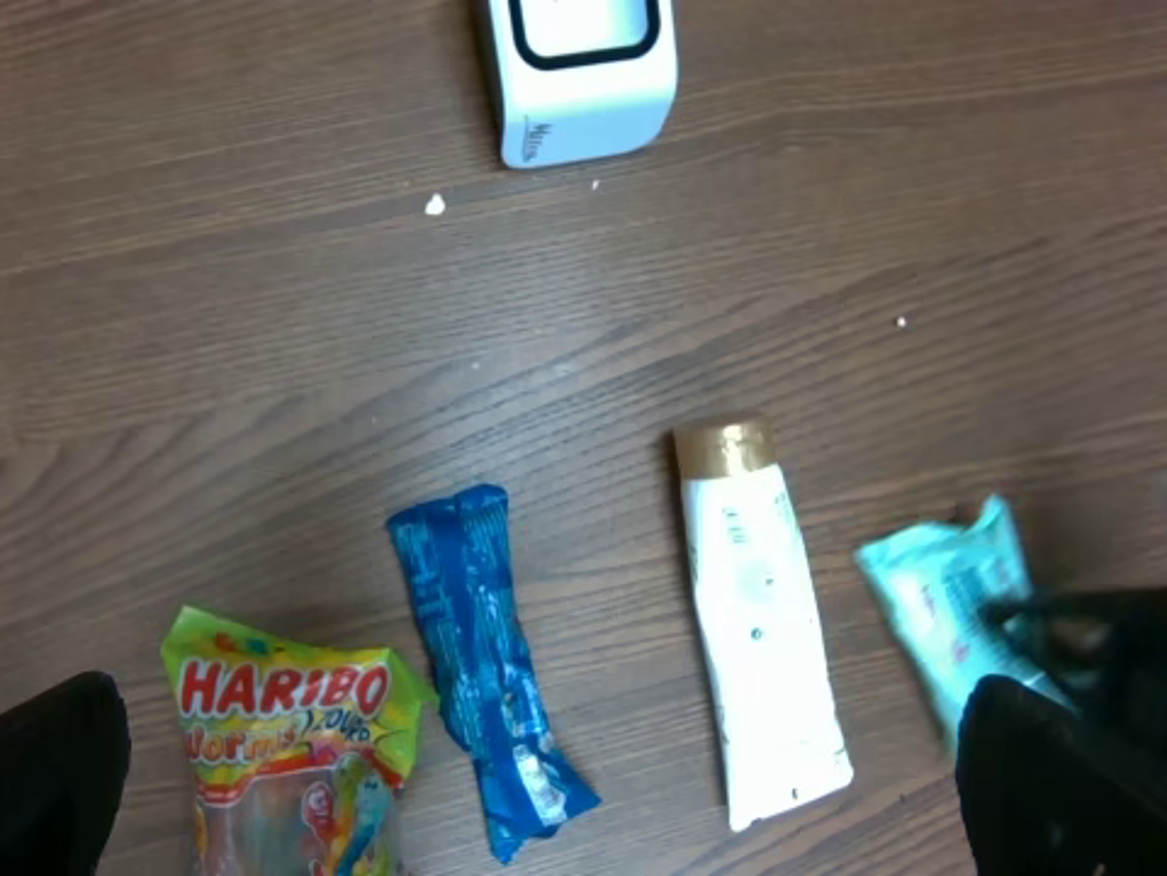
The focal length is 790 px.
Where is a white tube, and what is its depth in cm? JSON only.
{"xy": [784, 745], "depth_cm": 41.1}
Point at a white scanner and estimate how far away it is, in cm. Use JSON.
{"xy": [584, 52], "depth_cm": 37.4}
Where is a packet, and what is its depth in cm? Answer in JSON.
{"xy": [297, 709], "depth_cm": 35.8}
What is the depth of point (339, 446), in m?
0.411
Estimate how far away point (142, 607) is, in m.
0.392
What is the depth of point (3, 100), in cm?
40.0
